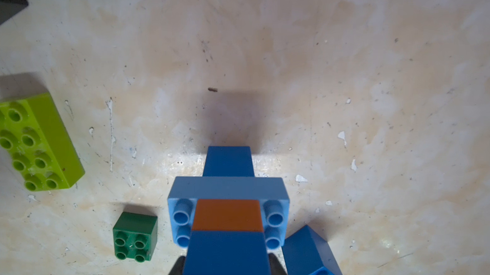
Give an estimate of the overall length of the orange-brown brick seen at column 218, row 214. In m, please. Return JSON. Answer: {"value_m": 0.031}
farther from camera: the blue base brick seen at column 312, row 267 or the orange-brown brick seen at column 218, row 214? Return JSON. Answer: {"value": "blue base brick"}
